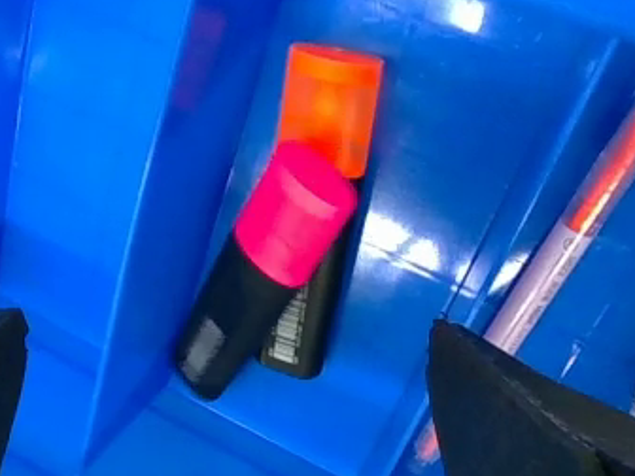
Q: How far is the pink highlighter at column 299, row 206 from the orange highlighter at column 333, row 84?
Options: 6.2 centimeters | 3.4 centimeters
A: 3.4 centimeters
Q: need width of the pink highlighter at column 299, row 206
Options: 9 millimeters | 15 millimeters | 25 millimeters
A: 25 millimeters
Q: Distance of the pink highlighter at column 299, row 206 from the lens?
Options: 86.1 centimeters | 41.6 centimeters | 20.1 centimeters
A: 20.1 centimeters
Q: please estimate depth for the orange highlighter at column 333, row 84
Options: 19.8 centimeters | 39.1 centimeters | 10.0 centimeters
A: 19.8 centimeters
